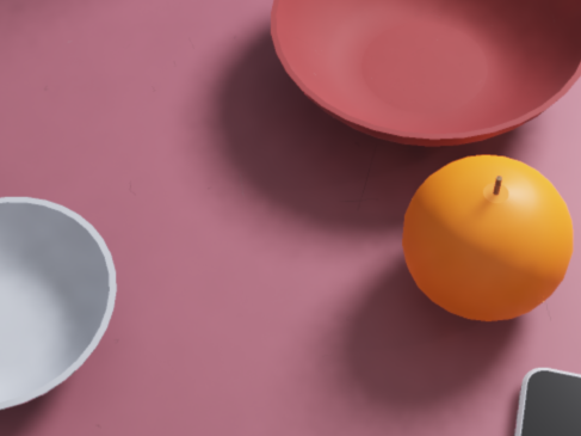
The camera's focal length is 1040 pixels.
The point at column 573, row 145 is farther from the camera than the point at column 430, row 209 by 0.090 meters.
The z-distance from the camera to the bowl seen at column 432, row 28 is 0.576 meters.
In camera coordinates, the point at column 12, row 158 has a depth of 0.538 meters.
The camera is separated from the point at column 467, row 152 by 0.531 meters.
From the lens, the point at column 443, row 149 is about 0.533 meters away.
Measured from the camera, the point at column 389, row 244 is 0.501 meters away.
